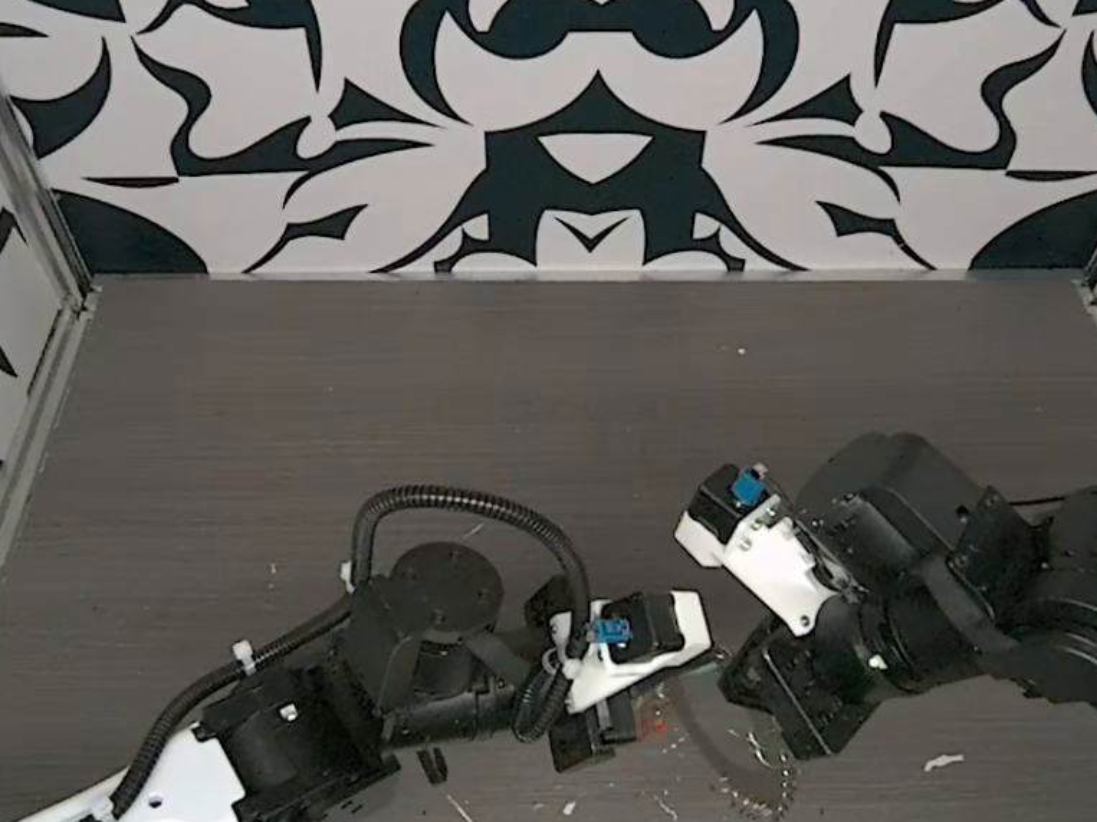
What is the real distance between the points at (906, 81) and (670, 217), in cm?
28.2
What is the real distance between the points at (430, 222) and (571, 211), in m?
0.16
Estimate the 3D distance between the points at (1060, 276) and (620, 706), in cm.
93.0
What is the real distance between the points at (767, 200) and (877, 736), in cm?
76.0
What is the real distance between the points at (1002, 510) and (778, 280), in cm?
79.6
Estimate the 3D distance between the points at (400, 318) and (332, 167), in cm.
18.6
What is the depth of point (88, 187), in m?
1.17
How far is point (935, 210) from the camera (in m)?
1.21
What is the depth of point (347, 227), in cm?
122.0
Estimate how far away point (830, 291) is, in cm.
123.6
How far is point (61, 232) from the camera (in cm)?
120.2
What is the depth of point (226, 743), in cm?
51.9
